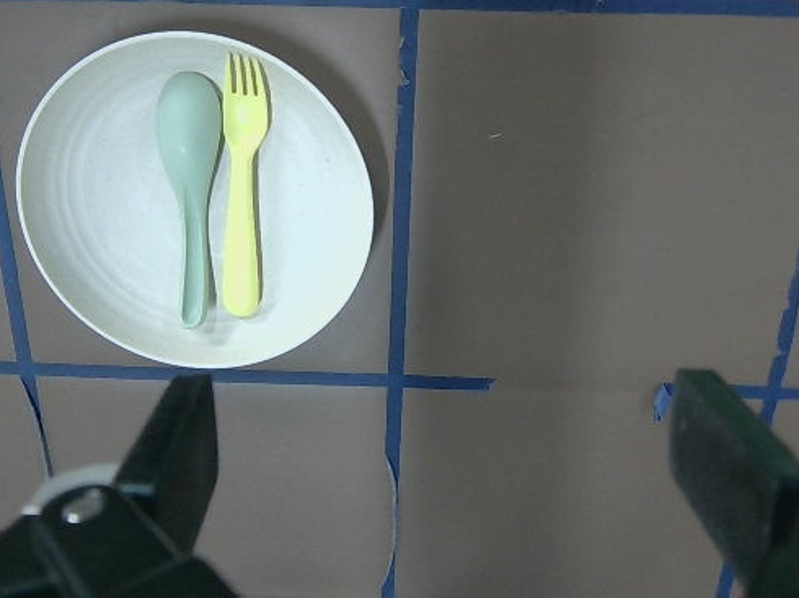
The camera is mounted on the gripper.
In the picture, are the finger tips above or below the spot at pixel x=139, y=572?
Above.
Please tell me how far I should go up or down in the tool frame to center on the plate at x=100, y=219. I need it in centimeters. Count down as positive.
+3
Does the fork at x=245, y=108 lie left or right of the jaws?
left
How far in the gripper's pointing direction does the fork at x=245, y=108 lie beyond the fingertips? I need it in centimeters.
26
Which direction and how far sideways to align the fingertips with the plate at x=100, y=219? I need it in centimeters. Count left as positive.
+18
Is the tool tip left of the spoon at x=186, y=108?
No.
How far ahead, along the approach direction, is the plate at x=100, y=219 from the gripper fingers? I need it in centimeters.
28
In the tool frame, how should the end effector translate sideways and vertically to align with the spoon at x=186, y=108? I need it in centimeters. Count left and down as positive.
[+12, -4]
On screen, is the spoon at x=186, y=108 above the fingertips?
Yes.
